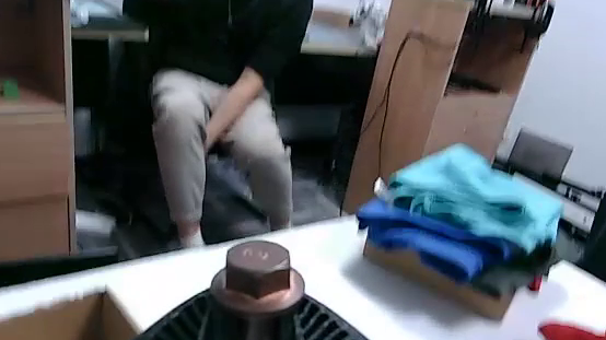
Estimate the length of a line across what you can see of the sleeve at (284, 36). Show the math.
True size ~ 10.3 cm
Opposite edges: (272, 26), (300, 49)
Apparent size = sqrt((300 - 272)**2 + (49 - 26)**2) = 36 px
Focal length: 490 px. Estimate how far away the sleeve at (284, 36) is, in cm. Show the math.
Distance from the camera = focal length * true size / apparent size = 490 * 10.3 / 36 = 140.2 cm
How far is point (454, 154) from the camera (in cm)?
54.6
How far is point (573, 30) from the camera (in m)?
2.168
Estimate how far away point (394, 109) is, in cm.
165.7
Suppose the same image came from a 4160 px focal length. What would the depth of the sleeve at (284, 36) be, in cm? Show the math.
Distance from the camera = focal length * true size / apparent size = 4160 * 10.3 / 36 = 1190.2 cm
